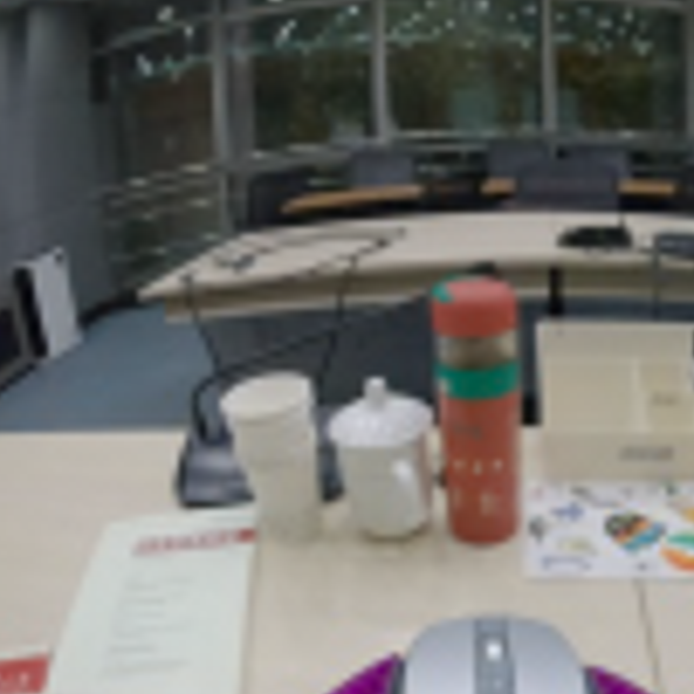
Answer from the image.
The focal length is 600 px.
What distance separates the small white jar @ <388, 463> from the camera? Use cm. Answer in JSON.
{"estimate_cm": 48}
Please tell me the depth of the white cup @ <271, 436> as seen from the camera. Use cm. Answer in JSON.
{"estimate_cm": 51}
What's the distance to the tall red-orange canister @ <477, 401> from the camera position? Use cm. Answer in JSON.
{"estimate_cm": 46}
